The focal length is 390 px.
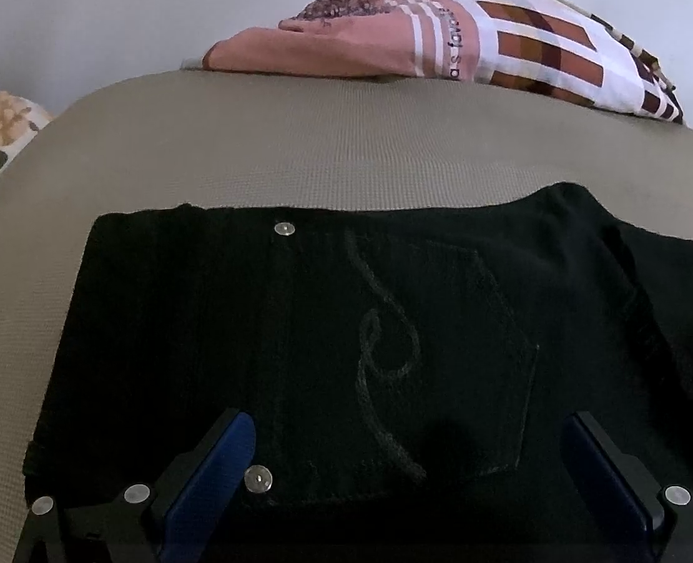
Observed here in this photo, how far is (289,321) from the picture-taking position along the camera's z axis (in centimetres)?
15.6

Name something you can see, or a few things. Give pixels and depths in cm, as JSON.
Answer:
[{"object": "beige mattress", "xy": [343, 155], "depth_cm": 28.9}]

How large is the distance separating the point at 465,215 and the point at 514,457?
142 mm

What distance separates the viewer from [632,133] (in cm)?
38.3

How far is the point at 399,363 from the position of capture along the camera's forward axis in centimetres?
15.0

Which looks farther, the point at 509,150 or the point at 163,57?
the point at 163,57

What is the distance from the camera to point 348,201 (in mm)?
249

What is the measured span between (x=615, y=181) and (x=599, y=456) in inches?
12.42

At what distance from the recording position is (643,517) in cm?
5.1

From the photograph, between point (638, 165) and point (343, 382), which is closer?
point (343, 382)

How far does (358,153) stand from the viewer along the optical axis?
291 millimetres

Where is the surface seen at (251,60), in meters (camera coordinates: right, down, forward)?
(-0.132, -0.284, 0.427)

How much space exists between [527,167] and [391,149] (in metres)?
0.12

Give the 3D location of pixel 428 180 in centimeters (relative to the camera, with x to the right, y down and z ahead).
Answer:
(5.8, -7.4, 26.6)

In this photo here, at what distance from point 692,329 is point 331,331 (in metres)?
0.21

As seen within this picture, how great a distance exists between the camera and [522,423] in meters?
0.14

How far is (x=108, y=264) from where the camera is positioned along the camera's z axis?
0.520ft
